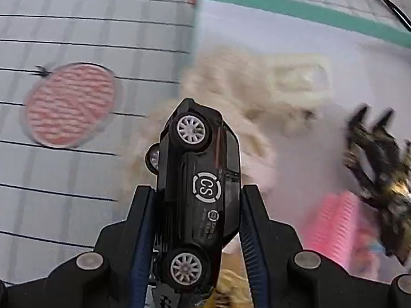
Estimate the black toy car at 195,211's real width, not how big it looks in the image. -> roughly 2.7 cm
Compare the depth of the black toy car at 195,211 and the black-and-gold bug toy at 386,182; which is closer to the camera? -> Closer: the black toy car
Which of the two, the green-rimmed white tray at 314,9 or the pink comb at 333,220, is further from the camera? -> The green-rimmed white tray is the more distant one.
